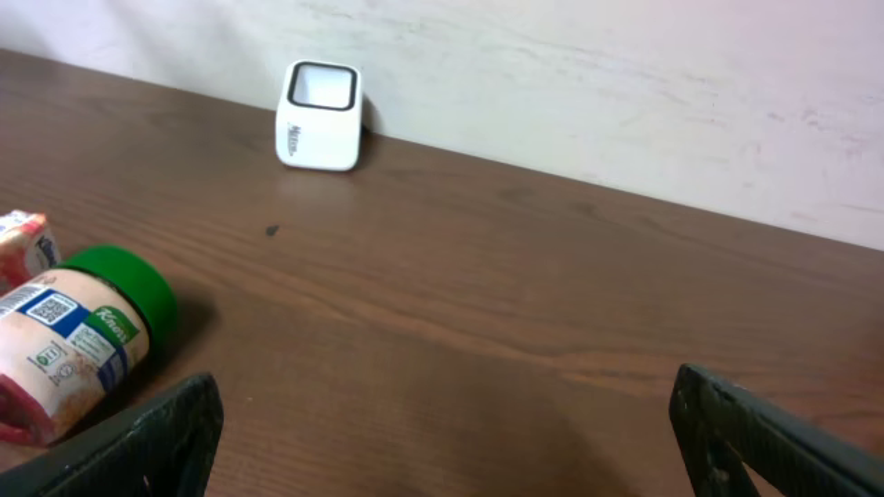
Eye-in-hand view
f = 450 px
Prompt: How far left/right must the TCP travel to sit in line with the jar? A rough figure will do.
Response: Left by 7 in.

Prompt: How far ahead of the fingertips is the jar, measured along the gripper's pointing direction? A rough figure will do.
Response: About 4 in.

